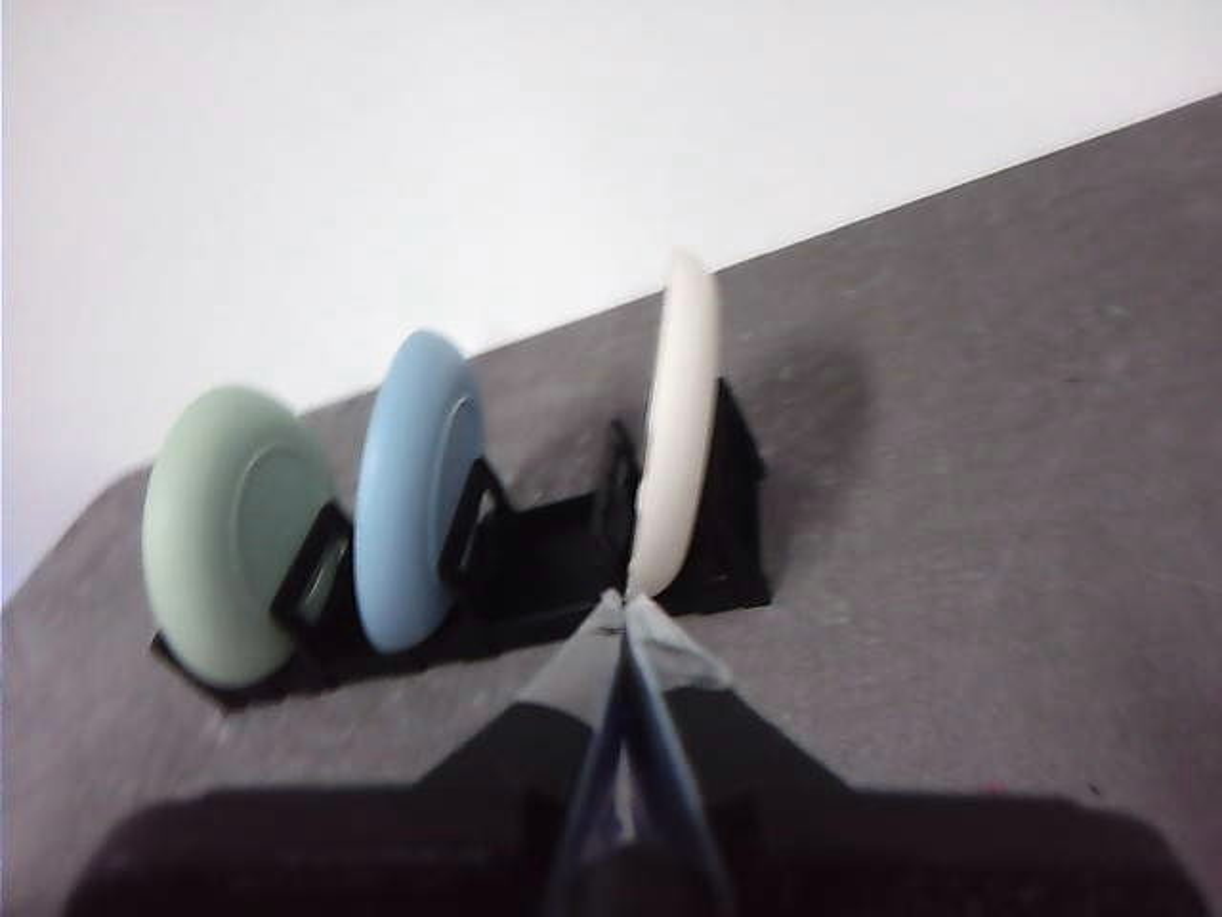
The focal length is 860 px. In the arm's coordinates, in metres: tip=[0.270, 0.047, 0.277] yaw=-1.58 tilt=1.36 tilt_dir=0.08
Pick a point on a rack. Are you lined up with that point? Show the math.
Rack: at (556, 554)
Going straight down, the gripper lands: below the image
Error right in the image ≈ -0.148 m
Error up in the image ≈ 0.344 m
Image right, in the arm's axes = (cos(yaw), sin(yaw)) = (cos(-1.58), sin(-1.58)) = (-0.009, -1.000)
Image up, in the arm's axes = (-sin(yaw), cos(yaw)) = (1.000, -0.009)
Move = error right · image right + error up · image up = -0.148 · (-0.009, -1.000) + 0.344 · (1.000, -0.009) = (0.345, 0.145) m
Target = tip + move = (0.270, 0.047) + (0.345, 0.145) = (0.615, 0.192) m
Length of the move = √(0.345² + 0.145²) = 0.374 m
Lined up (within 0.02 m)? 0.374 ≥ 0.02, so no
